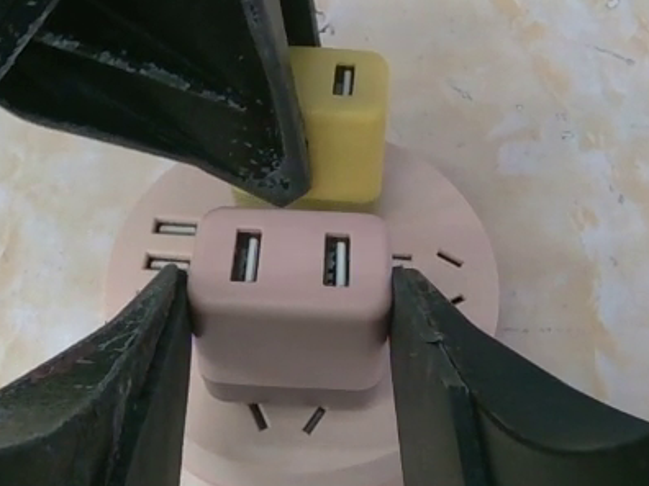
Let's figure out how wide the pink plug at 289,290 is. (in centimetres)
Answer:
3.8 centimeters.
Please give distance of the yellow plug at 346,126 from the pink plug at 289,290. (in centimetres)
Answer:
5.0 centimeters.
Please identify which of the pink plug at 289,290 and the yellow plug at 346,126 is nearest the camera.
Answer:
The pink plug.
